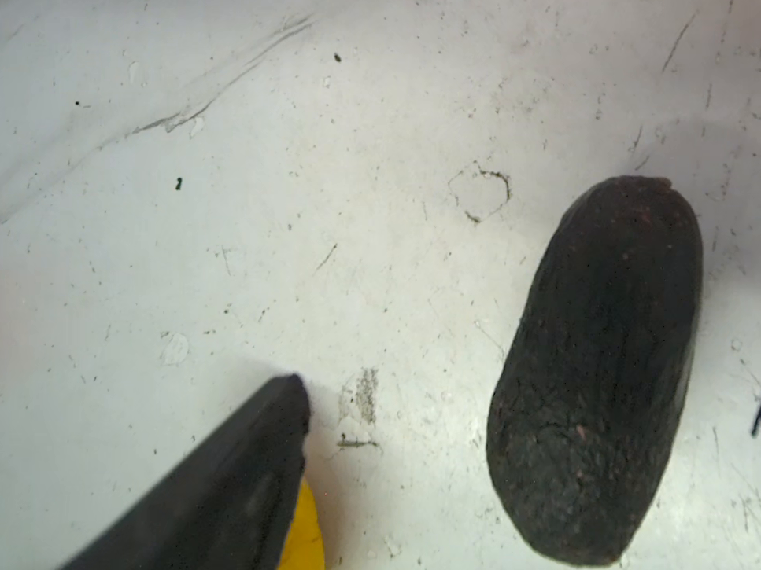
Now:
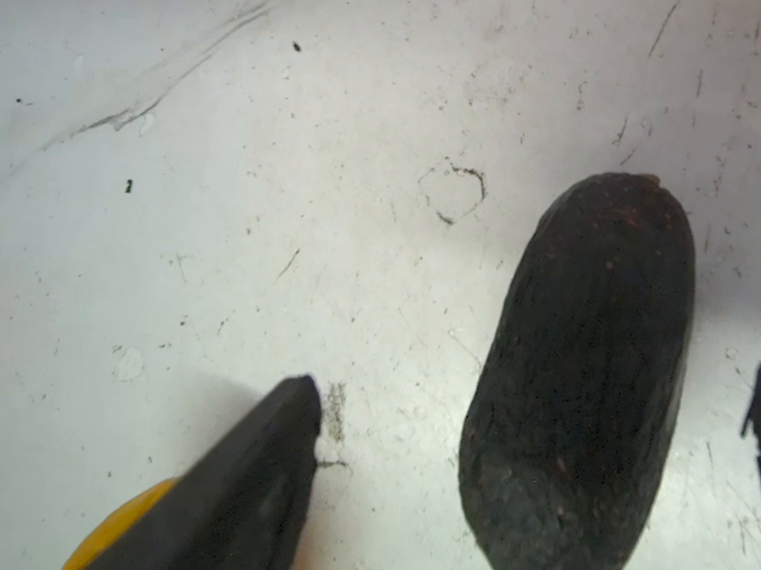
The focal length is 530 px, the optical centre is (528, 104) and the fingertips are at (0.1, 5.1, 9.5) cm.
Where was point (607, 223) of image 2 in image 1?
[624, 220]
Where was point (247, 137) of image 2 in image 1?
[290, 140]
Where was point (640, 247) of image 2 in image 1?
[653, 241]
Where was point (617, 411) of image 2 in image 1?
[631, 386]
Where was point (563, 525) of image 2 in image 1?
[582, 486]
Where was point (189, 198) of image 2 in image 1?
[235, 196]
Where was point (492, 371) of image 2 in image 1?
[518, 351]
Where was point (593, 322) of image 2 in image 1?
[610, 307]
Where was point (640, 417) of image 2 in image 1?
[651, 392]
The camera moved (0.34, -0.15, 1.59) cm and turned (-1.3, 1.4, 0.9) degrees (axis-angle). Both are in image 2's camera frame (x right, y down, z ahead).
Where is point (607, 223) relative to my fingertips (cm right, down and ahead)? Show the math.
Same point in image 1: (624, 220)
Lens distortion: small, but non-square pixels can throw off triangulation
Estimated depth ≈ 12.7 cm
Right of the camera ≈ 1.9 cm
Down from the camera ≈ 2.7 cm
Offset = (right, down, depth) - fingertips = (1.9, 2.7, 12.7) - (0.1, 5.1, 9.5) = (1.8, -2.4, 3.2) cm
Between the fingers? no
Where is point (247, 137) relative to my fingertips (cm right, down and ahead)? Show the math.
Same point in image 1: (290, 140)
Lens distortion: small
Without the rotation = (290, 140) rotated by (1.3, -1.4, -0.9) degrees = (275, 132)
Parallax in x = 275 - 247 = 28 px
Pixels from centre = 275 - 528 = -253 px
Depth = (focal length * move right - pixels from centre * move ahead) / parallax = (530 * 0.34 - (-253) * 1.59) / 28 = (180.2 - (-402.27)) / 28 = 582.47 / 28 = 20.8 cm
Right of the camera = (x - centre x) * depth / focal length = (247 - 528) * 20.8 / 530 = -11.0 cm
Down from the camera = (y - centre y) * depth / focal length = (137 - 104) * 20.8 / 530 = 1.3 cm
Offset = (right, down, depth) - fingertips = (-11.0, 1.3, 20.8) - (0.1, 5.1, 9.5) = (-11.1, -3.8, 11.3) cm
Between the fingers? no
